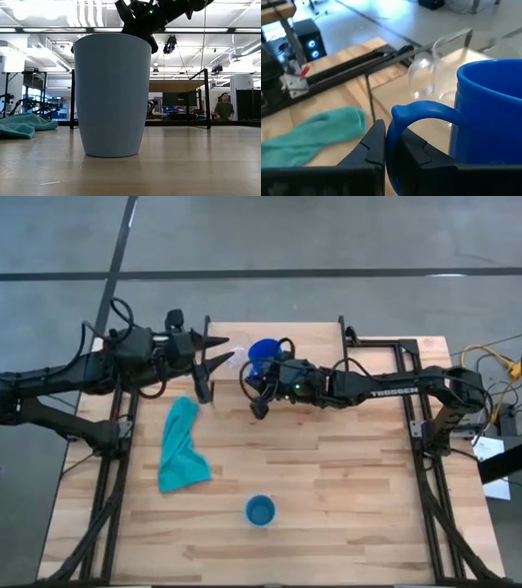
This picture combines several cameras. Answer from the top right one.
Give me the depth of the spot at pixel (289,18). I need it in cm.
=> 130.9 cm
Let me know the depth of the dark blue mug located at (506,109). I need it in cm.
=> 7.9 cm
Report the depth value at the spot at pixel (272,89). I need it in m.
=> 0.410 m
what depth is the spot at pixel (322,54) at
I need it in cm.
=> 183.1 cm
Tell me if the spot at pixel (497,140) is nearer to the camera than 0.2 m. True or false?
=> true
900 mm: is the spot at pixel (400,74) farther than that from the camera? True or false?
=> false
